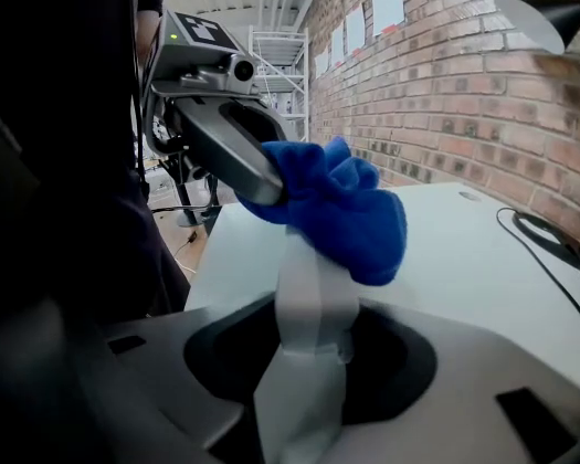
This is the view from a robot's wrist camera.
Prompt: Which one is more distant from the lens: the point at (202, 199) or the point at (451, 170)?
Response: The point at (202, 199)

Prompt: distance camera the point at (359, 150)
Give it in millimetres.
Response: 808 mm

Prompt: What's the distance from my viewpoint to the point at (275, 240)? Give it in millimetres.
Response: 182 mm

